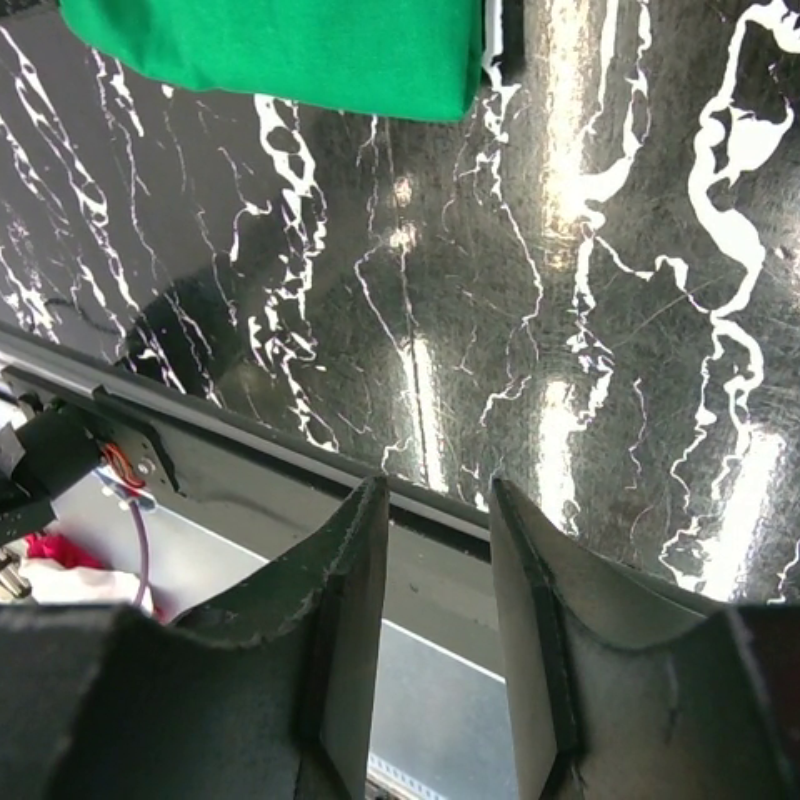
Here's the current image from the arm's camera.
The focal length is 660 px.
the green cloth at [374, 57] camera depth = 188 mm
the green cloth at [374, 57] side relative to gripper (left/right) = left
